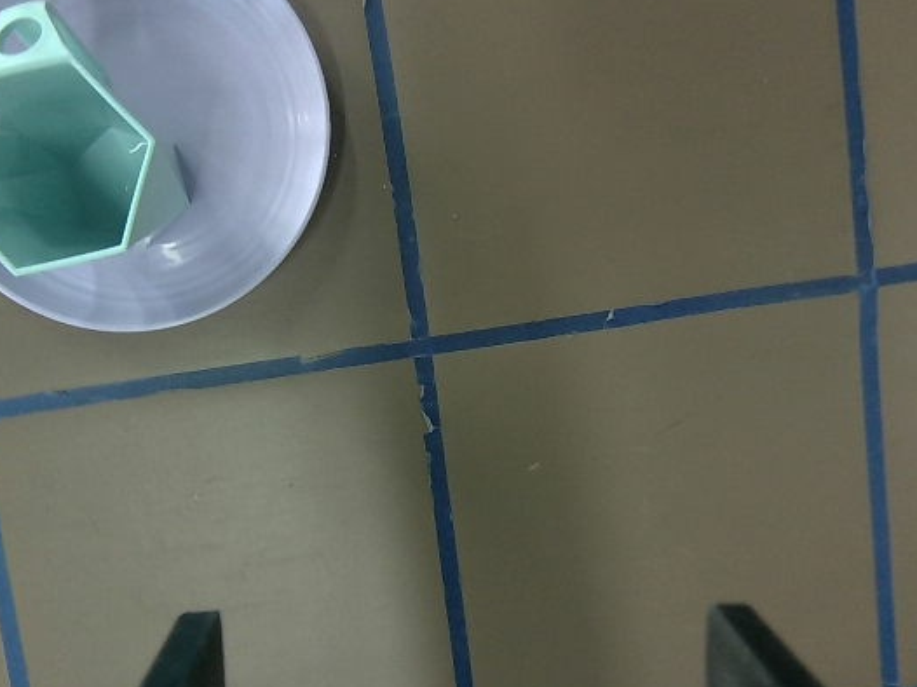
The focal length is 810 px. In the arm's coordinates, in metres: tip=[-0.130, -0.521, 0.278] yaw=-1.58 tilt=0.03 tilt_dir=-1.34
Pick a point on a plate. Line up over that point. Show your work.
Plate: pixel (204, 51)
Going straight down, the gripper lands at: (402, 391)
Error right in the image ≈ -0.102 m
Error up in the image ≈ 0.182 m
Image right, in the arm's axes = (cos(yaw), sin(yaw)) = (cos(-1.58), sin(-1.58)) = (-0.009, -1.000)
Image up, in the arm's axes = (-sin(yaw), cos(yaw)) = (1.000, -0.009)
Move = error right · image right + error up · image up = -0.102 · (-0.009, -1.000) + 0.182 · (1.000, -0.009) = (0.183, 0.100) m
Goal = tip + move = (-0.130, -0.521) + (0.183, 0.100) = (0.053, -0.421) m
Length of the move = √(0.183² + 0.100²) = 0.209 m
Lined up already (within 0.02 m)? 0.209 ≥ 0.02, so no
